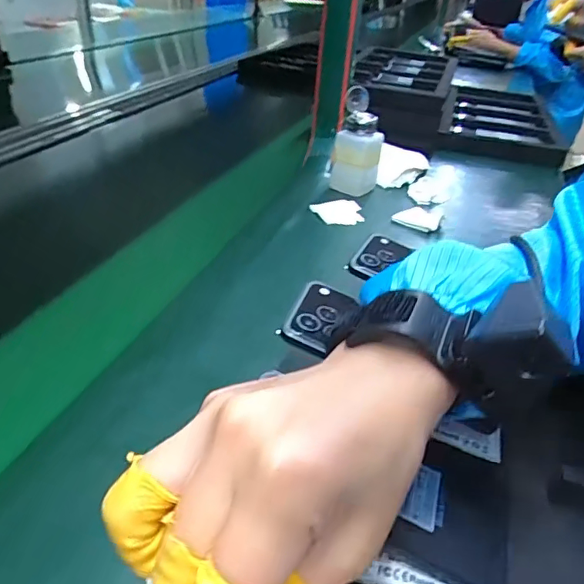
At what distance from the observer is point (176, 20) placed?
218.0cm

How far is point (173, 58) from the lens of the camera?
7.514 feet

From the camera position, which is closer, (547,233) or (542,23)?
(547,233)

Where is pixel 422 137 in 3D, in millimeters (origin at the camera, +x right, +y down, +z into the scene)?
(228, -269, 910)

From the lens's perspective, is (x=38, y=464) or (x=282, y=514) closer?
(x=282, y=514)

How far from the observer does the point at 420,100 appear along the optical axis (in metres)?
0.842

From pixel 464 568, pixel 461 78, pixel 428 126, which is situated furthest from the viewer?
pixel 461 78

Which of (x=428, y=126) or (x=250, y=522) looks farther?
(x=428, y=126)

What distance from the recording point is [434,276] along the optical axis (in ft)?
0.908

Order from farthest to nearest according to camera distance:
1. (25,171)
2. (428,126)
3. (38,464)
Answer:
(25,171)
(428,126)
(38,464)

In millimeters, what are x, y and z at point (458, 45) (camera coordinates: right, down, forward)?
(515, -767, 1619)

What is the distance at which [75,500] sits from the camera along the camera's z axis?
29.7cm

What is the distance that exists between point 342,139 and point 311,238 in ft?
0.498

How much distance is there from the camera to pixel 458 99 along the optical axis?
3.845 feet

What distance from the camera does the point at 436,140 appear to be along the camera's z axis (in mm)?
918

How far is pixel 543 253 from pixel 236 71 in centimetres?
121.6

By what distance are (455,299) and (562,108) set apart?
1617 mm

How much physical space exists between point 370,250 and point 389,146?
1.254 feet

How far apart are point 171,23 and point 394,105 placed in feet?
5.590

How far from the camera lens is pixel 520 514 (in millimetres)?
300

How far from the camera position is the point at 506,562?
0.277 metres

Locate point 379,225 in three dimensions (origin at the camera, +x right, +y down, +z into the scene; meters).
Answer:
(0.107, -0.081, 0.636)

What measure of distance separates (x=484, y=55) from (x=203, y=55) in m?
1.169
